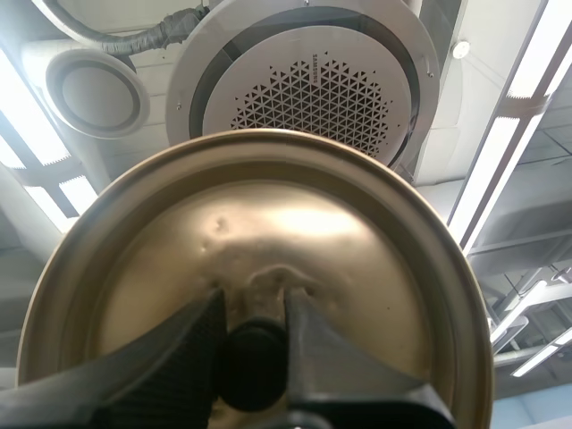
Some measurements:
> Give the depth of the black knob located at column 255, row 365 relative to the camera. Report lengths in m. Just the number.
0.114
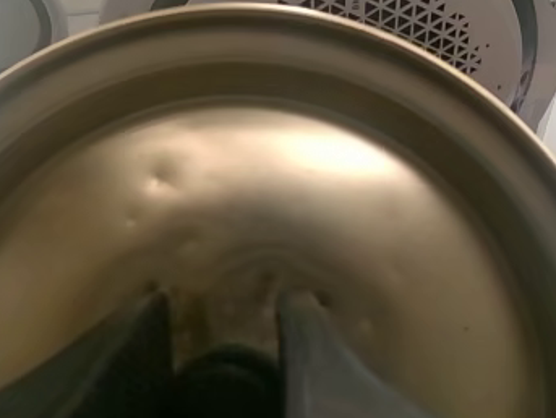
> Give the depth of the spot at column 475, row 13 relative to the camera. Report lengths in m. Just the number.
1.069
